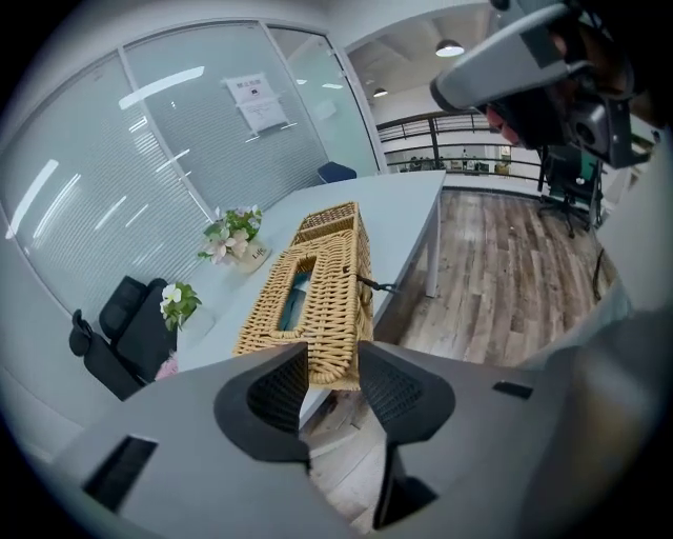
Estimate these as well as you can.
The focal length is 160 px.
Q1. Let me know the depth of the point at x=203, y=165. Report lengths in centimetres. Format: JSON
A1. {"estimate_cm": 67.9}

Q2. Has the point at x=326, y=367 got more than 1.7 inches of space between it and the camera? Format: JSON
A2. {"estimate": true}

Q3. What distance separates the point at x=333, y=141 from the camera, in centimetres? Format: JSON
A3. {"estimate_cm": 139.5}

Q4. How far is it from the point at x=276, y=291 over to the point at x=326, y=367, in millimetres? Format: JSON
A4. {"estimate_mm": 117}

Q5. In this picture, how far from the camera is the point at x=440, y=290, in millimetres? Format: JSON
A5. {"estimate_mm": 937}

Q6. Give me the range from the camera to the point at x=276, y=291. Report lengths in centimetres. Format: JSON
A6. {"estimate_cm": 18.6}

